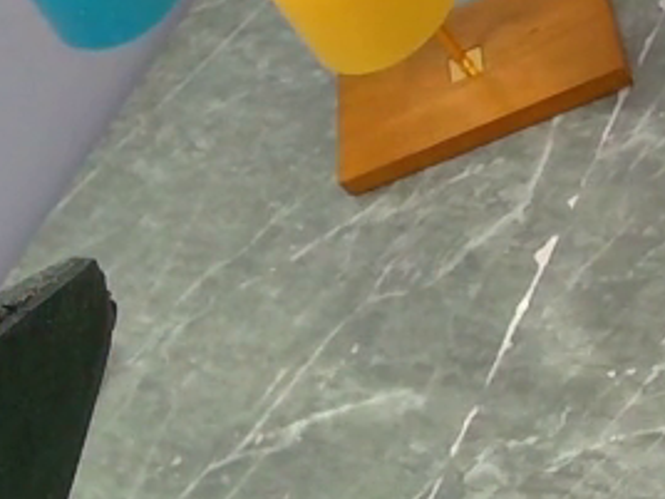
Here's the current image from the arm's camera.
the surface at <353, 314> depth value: 64cm.
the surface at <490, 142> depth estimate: 64cm.
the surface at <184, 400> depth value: 69cm.
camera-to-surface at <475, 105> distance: 64cm.
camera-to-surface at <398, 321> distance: 62cm.
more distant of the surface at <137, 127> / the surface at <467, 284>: The surface at <137, 127>.
